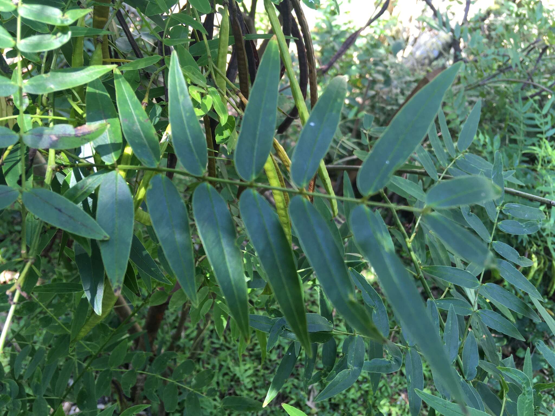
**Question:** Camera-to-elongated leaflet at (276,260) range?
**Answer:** 12.8 cm.

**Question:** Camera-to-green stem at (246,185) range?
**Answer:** 13.5 cm.

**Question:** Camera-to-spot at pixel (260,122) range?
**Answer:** 13.6 cm.

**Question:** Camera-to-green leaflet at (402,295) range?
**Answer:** 11.6 cm.

